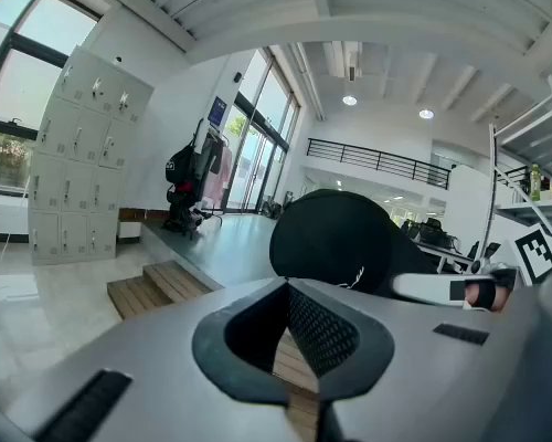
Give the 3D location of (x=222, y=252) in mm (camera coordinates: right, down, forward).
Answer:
(-670, 402, 2060)

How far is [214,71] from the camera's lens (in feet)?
6.599

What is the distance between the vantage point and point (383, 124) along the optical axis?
5.431 m

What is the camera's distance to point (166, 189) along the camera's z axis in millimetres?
2248

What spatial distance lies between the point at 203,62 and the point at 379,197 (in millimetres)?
8504

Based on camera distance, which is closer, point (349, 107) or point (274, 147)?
point (274, 147)

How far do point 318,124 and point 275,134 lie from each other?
3120mm

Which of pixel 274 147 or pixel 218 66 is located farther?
pixel 274 147

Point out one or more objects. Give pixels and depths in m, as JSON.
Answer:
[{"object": "cap", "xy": [346, 244], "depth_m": 0.182}]

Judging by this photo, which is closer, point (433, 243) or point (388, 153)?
point (433, 243)

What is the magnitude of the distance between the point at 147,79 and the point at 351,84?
6.921 meters

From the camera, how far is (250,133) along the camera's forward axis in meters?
3.926

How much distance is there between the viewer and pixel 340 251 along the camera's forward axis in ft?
0.599

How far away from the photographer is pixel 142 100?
114.3cm

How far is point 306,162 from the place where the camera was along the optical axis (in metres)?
6.849

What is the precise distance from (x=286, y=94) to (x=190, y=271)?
5885 millimetres

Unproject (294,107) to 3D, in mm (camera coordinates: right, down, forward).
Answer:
(667, -4319, 5452)

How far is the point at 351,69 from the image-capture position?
308.6 centimetres
